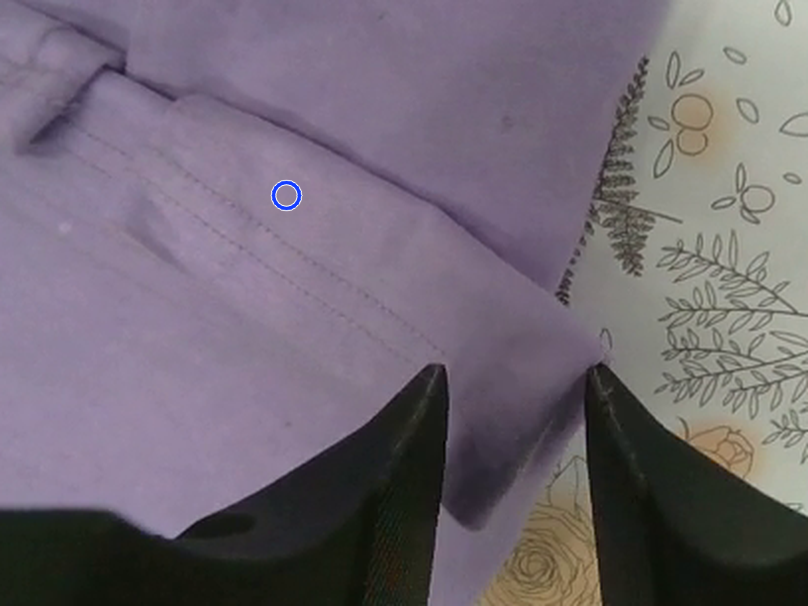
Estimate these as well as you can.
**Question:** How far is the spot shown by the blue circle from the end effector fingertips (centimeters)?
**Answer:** It measures 6.8 centimetres.

